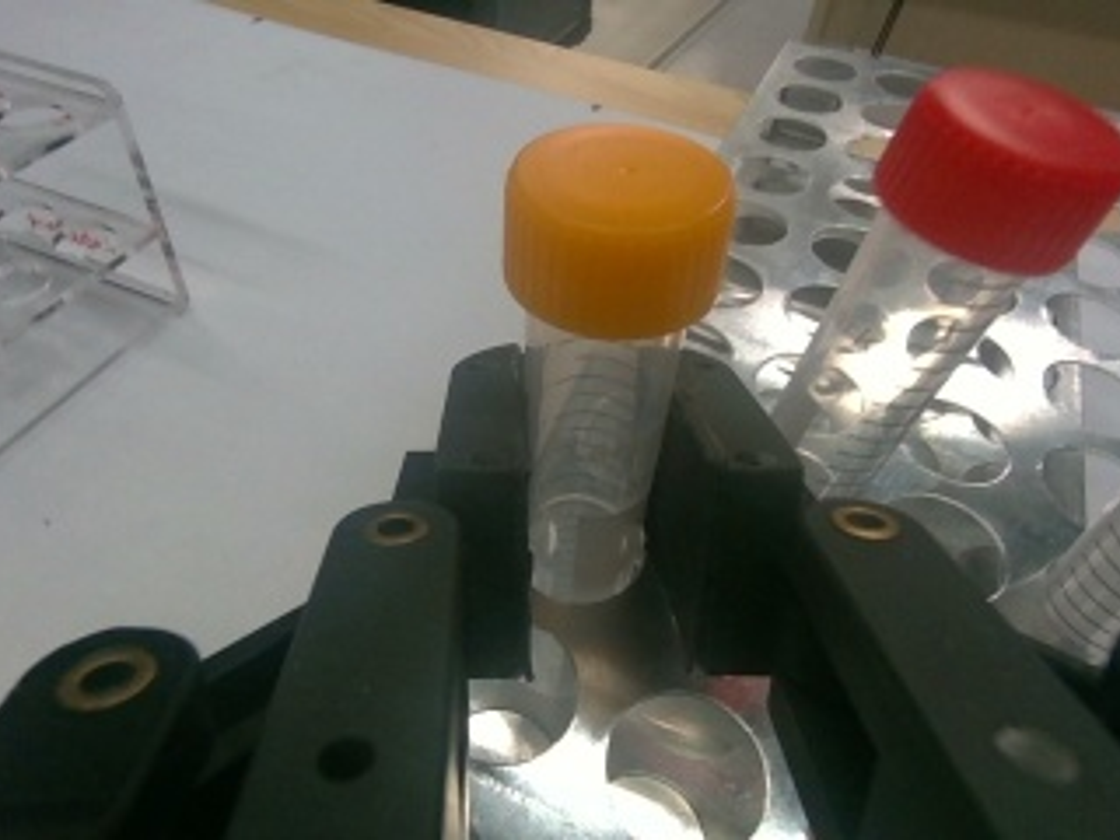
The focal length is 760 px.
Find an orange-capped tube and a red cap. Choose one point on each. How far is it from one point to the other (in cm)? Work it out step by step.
Orange-capped tube: at (617, 187), depth ≈ 5.8 cm
Red cap: at (1002, 176), depth ≈ 6.7 cm
Difference across the image ≈ 3.5 cm
Depth difference = 6.7 − 5.8 = 0.9 cm
Distance = √(difference across the image² + depth difference²) = √(3.5² + 0.9²) = 3.6 cm
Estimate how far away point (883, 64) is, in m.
0.23
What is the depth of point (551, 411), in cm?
7.3
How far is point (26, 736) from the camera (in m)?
0.05
